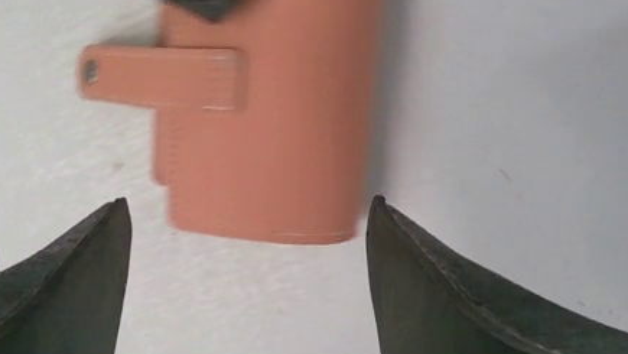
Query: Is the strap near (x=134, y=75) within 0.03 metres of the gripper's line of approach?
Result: no
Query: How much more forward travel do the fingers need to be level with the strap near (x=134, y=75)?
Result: 77 millimetres
